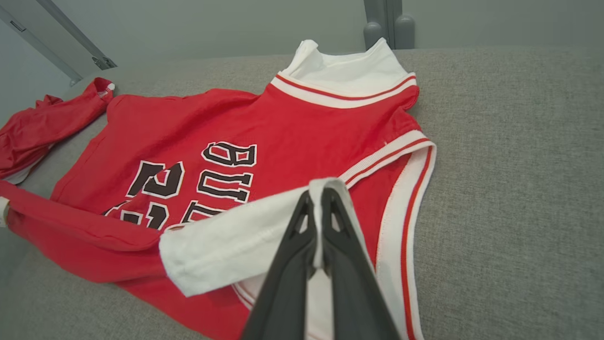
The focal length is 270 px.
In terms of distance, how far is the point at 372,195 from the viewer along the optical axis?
0.629 ft

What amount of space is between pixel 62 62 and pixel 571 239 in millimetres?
1165

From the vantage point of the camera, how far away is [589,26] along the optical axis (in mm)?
392

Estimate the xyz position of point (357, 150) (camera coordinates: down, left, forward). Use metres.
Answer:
(-0.015, -0.043, 0.214)

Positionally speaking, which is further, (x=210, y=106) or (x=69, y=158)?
(x=69, y=158)

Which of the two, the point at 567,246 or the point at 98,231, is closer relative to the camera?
the point at 567,246

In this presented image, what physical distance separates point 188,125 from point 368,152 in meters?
0.188

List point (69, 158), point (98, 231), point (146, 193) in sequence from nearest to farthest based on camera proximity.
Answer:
point (98, 231) → point (146, 193) → point (69, 158)

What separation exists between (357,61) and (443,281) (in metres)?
0.225

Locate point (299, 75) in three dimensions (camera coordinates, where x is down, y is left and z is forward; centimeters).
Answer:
(-9.4, 0.2, 27.4)

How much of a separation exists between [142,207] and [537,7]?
0.602 m

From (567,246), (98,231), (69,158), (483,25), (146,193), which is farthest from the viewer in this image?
(483,25)

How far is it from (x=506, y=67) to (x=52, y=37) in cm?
111.1

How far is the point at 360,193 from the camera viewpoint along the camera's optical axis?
0.195m

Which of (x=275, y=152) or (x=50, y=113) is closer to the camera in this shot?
(x=275, y=152)

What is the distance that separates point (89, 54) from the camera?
0.879m

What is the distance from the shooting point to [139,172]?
284mm

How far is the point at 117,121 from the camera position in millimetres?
352

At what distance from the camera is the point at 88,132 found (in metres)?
0.382

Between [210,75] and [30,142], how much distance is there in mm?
265

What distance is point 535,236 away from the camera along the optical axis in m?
0.152

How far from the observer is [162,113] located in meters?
0.318

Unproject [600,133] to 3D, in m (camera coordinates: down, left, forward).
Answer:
(-0.024, -0.201, 0.171)
